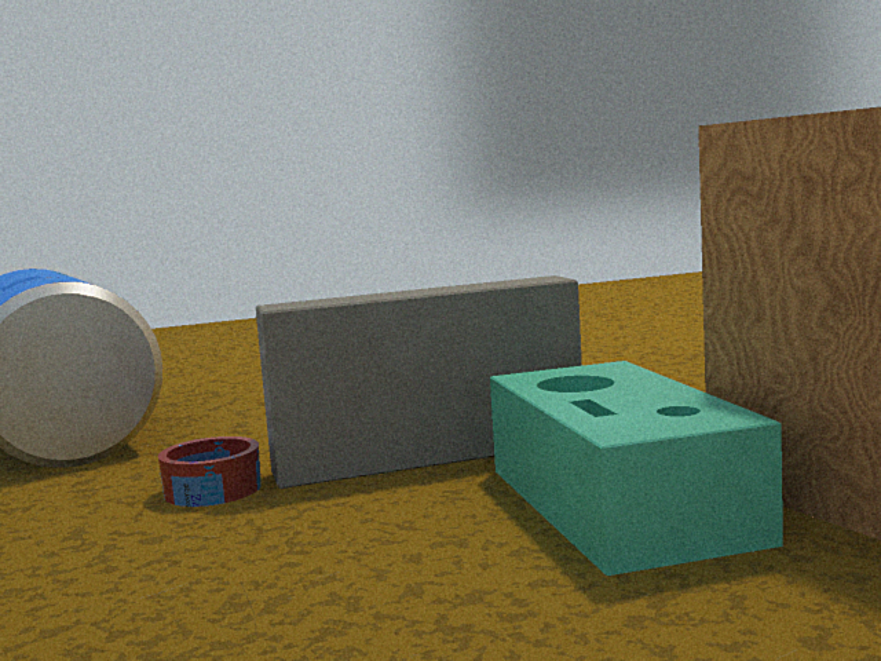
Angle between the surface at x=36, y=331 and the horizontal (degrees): 90°
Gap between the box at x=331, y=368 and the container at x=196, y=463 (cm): 0.5 centimetres
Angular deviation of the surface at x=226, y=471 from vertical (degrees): 2°
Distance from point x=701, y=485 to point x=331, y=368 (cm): 14.1 centimetres
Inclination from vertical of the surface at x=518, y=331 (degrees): 0°
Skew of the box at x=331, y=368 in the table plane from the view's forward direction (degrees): 74°
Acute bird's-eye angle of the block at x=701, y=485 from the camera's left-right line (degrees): 76°
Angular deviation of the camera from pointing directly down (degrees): 81°
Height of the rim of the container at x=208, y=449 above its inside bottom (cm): 1.1 centimetres
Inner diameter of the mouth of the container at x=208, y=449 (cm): 2.9 centimetres
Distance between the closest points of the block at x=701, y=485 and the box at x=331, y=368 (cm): 1.7 centimetres
